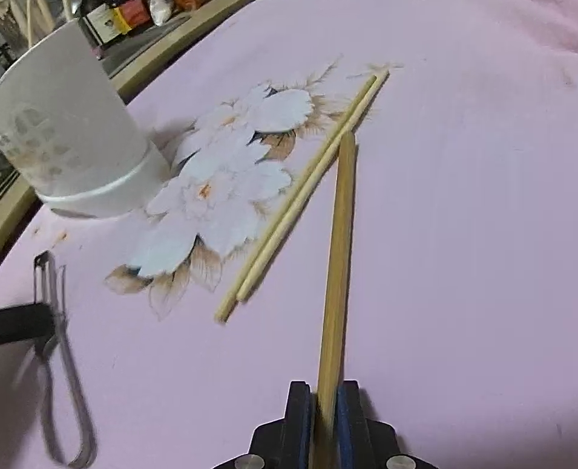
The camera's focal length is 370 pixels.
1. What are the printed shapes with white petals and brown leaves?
Flowers
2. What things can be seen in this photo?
There are wooden sticks, a white container, a metal utensil, a black gripper and a pinkish cloth with a floral print.
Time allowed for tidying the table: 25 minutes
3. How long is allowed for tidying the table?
25 minutes
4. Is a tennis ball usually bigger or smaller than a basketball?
A tennis ball is usually much smaller than a basketball.
5. For this photo, is the spot at pixel (x=297, y=441) or the thick wooden chopstick near (x=333, y=279) closer to the camera? Tell me briefly.
Looks like the spot at pixel (x=297, y=441).
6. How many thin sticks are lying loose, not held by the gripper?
Two thin sticks
